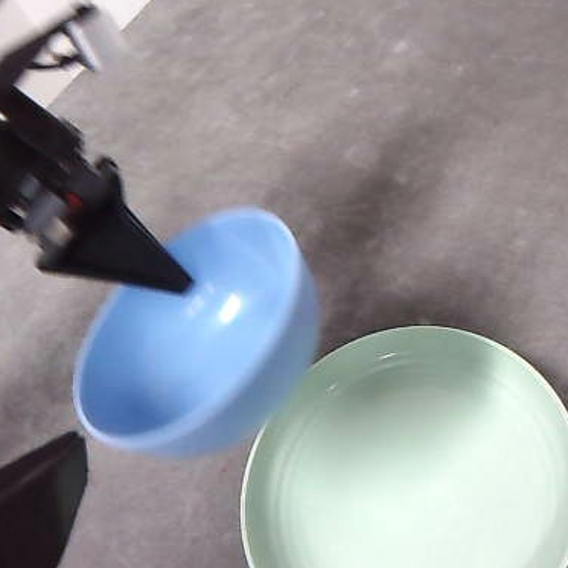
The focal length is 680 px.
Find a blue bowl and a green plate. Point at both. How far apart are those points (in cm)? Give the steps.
Blue bowl: pixel (181, 373), depth ≈ 41.5 cm
Green plate: pixel (411, 494), depth ≈ 40.2 cm
Gap in the image plane ≈ 15.4 cm
Depth gap = 41.5 - 40.2 = 1.3 cm
Distance = sqrt(gap in the image plane^2 + depth gap^2) = sqrt(15.4^2 + 1.3^2) = 15.5 cm
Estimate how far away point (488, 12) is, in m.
0.661
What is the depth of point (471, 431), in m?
0.415
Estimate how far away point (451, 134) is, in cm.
57.9
